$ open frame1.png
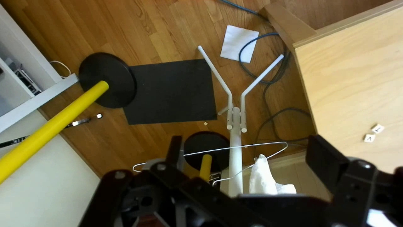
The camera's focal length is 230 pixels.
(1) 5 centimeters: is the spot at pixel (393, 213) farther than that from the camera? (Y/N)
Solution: Y
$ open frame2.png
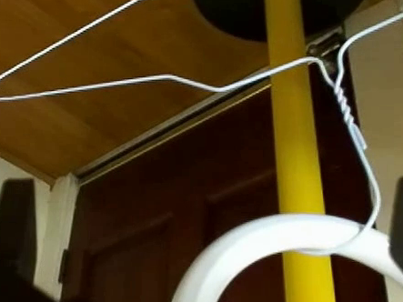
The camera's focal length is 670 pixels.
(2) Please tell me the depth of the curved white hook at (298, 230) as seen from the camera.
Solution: Estimated at 28 centimeters.
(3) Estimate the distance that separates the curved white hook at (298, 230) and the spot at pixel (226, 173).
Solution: Somewhere around 141 centimeters.
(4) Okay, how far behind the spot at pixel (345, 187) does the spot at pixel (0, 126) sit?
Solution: 47 centimeters behind.
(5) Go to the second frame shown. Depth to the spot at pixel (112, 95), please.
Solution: 176 centimeters or so.
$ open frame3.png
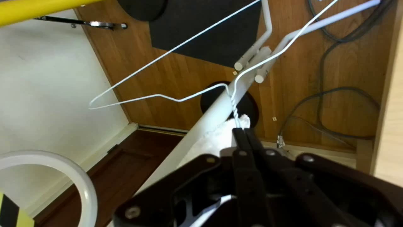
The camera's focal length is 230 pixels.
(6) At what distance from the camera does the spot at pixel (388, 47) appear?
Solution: The camera is 85 centimeters from the spot at pixel (388, 47).
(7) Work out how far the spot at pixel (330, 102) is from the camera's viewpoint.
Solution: It's 107 centimeters away.
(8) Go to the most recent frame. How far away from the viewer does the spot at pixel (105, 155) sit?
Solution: The spot at pixel (105, 155) sits about 178 centimeters away.
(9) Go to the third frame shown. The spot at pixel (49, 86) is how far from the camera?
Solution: The depth is 148 centimeters.
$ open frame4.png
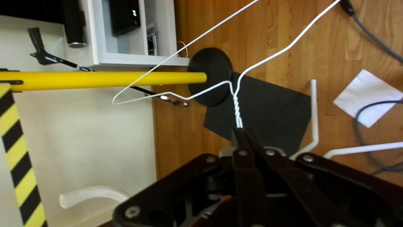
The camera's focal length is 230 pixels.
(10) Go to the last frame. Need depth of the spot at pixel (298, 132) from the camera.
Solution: That's 114 centimeters.
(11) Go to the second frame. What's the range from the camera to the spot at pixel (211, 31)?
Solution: Maybe 156 centimeters.
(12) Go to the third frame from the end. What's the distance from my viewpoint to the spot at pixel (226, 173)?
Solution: 168 centimeters, roughly.
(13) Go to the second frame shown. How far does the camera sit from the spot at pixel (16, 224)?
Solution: 13 centimeters from the camera.
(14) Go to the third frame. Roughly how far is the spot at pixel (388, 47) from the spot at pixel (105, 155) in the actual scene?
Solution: Somewhere around 179 centimeters.
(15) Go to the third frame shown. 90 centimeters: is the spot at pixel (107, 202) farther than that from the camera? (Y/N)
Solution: Y
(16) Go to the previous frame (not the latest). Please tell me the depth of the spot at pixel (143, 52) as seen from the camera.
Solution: Estimated at 150 centimeters.
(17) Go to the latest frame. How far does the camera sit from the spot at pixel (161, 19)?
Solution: I'd say 148 centimeters.
